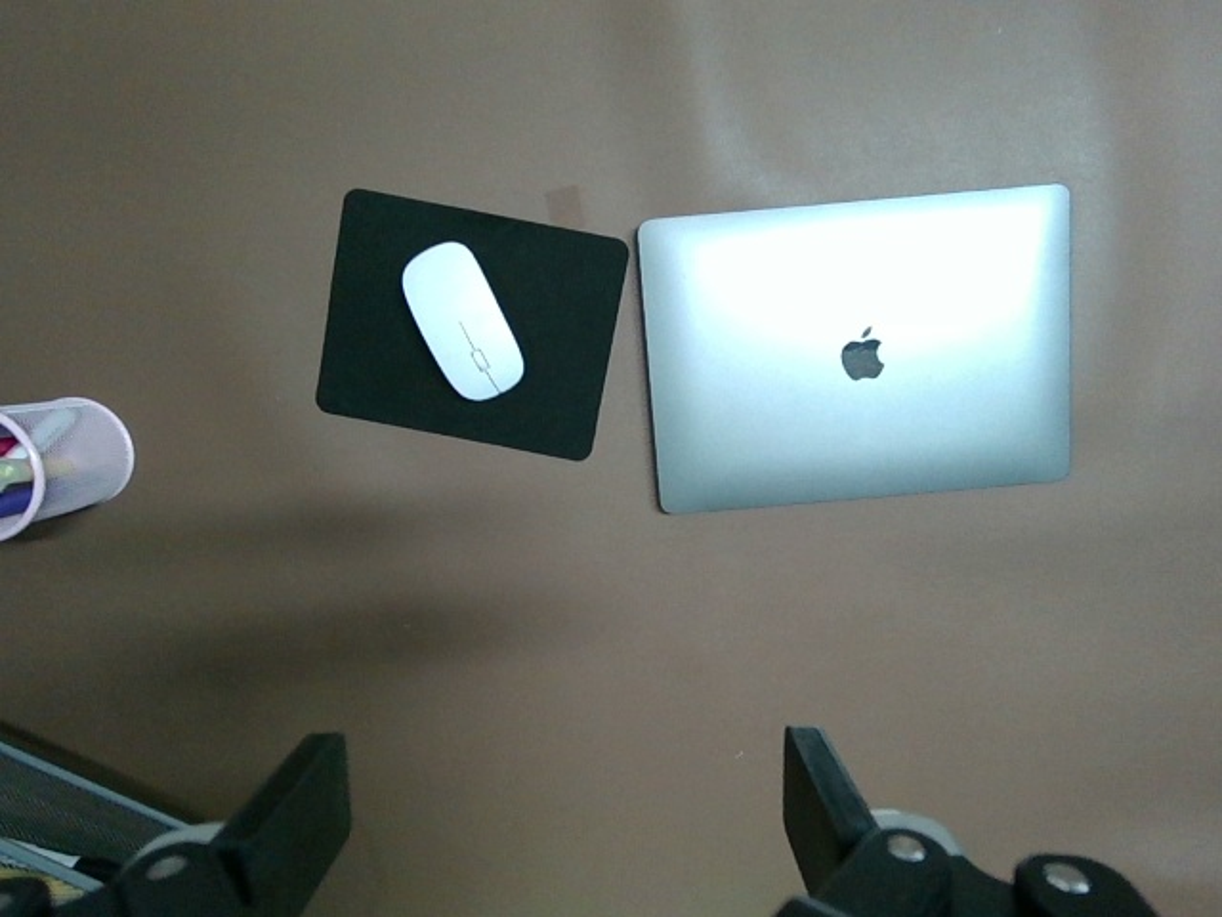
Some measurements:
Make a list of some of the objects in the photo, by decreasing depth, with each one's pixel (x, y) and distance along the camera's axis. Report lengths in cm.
1. black mouse pad: [560, 289]; 53.0 cm
2. silver laptop: [890, 346]; 52.8 cm
3. white computer mouse: [445, 289]; 50.9 cm
4. white pen cup: [62, 455]; 50.4 cm
5. marker pen: [56, 423]; 50.0 cm
6. marker pen: [16, 499]; 47.2 cm
7. marker pen: [12, 470]; 45.8 cm

